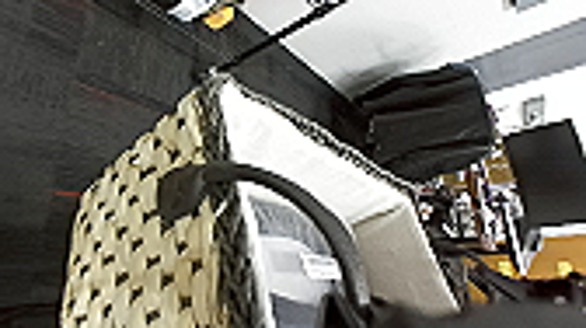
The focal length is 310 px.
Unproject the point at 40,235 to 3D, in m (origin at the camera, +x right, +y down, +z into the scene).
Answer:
(-0.608, 0.154, 0.759)

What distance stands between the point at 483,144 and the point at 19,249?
1664 mm

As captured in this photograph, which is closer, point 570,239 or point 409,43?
point 409,43

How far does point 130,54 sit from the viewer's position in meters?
1.066

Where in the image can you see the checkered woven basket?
(141, 252)

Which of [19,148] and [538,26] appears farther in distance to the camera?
[538,26]

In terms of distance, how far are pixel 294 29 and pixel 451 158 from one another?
3.049 ft

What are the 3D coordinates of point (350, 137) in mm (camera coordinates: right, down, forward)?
(448, -254, 2279)

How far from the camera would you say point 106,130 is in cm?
94.8

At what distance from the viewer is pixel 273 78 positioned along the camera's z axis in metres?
1.705

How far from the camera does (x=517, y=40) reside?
1.694 m

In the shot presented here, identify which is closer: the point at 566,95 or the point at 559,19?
the point at 559,19

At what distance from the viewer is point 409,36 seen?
166.2cm

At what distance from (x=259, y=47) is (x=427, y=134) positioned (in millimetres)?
904

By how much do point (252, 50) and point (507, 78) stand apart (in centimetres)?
181.3

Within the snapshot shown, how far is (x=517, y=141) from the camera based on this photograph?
1.972 meters

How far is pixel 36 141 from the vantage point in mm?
796

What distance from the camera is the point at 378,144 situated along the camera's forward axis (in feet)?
5.330
